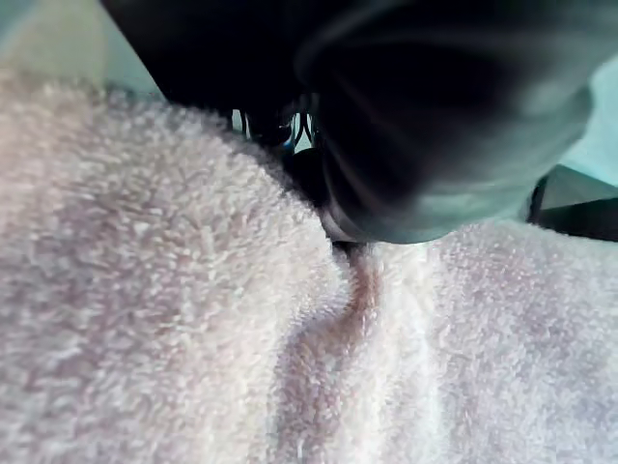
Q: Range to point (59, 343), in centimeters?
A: 6.6
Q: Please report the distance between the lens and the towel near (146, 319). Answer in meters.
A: 0.071
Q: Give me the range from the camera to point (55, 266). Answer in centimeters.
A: 7.2
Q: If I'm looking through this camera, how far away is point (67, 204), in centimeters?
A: 7.6
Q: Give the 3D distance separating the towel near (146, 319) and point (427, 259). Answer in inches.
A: 3.0
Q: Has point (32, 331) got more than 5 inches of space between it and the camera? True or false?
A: false
